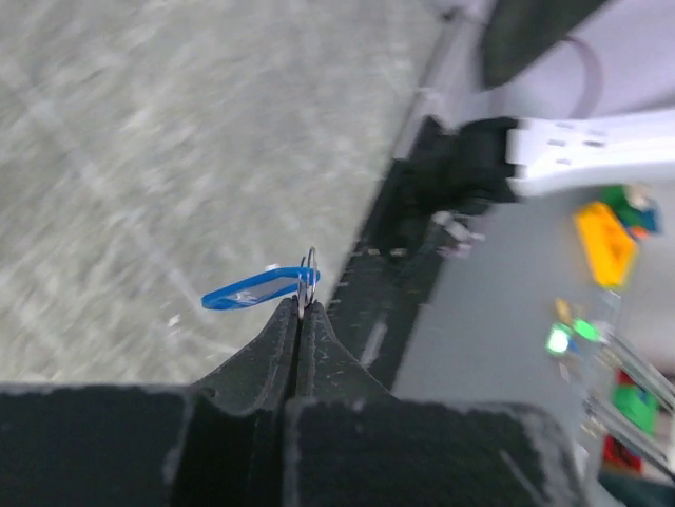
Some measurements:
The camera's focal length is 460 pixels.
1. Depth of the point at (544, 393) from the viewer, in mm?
about 679 millimeters
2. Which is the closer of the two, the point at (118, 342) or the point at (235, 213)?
the point at (118, 342)
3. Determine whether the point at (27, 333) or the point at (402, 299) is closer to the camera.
the point at (27, 333)
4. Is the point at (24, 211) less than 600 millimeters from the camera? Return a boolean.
true
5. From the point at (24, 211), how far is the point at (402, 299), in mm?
about 380 millimeters
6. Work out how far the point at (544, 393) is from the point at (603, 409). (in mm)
about 154 millimeters
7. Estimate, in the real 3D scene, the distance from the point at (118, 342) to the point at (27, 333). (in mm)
about 65 millimeters
